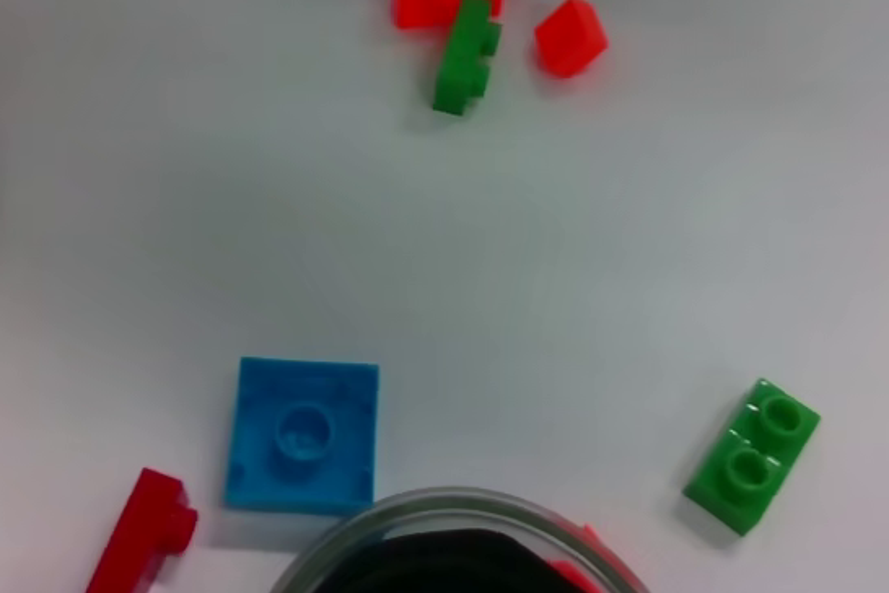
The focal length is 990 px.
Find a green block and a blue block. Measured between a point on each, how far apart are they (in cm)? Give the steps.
Green block: at (753, 456), depth: about 21.9 cm
Blue block: at (305, 416), depth: about 21.9 cm
Gap across the image: about 9.8 cm
Depth gap = 21.9 - 21.9 = 0.0 cm
Straight-line distance = sqrt(gap across the image^2 + depth gap^2) = sqrt(9.8^2 + 0.0^2) = 9.8 cm
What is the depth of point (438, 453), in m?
0.225
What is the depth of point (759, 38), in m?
0.290
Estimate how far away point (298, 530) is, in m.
0.216
